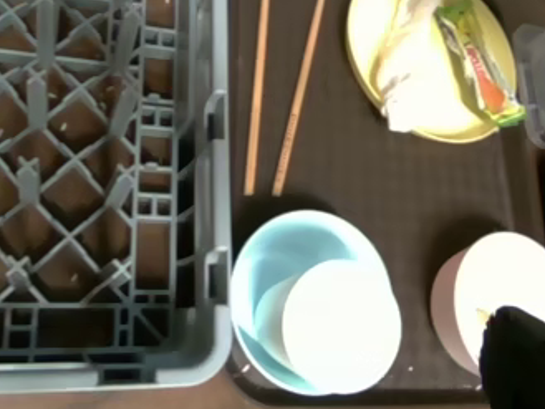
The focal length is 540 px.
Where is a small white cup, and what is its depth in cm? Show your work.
Position in the image: (327, 312)
Opposite edges: (276, 358), (395, 301)
Size in the image = √((395 − 276)² + (358 − 301)²) = 132 px
Real size ≈ 8.2 cm
Distance = focal length × real size ÷ size in the image = 540 × 8.2 ÷ 132 = 33.5 cm
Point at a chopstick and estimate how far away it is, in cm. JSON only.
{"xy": [318, 10], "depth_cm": 49.4}
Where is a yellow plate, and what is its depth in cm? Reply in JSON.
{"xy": [451, 126], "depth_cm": 49.8}
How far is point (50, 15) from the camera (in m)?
0.390
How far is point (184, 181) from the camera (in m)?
0.387
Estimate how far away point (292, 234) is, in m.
0.381
